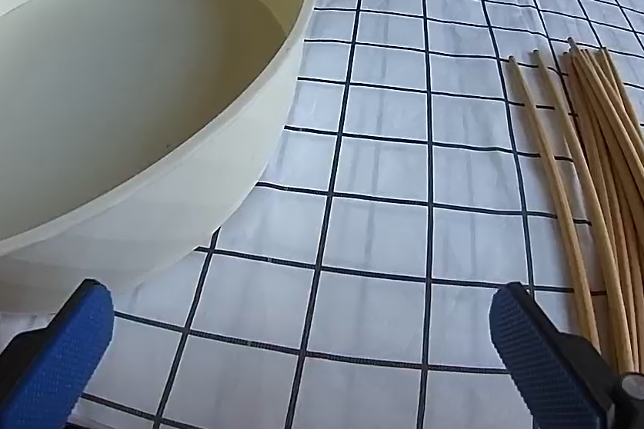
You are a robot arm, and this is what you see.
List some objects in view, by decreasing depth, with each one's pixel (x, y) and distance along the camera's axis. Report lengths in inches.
wooden chopstick: [588, 134], 9.3 in
wooden chopstick: [585, 316], 6.6 in
wooden chopstick: [625, 358], 5.8 in

